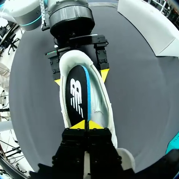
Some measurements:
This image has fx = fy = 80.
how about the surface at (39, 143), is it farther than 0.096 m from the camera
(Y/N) Y
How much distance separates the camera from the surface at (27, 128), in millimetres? 191 mm
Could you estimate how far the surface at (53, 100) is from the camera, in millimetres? 204 mm
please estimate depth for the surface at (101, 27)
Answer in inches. 10 in
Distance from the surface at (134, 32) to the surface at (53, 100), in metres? 0.42 m
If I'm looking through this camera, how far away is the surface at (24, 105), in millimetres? 207 mm
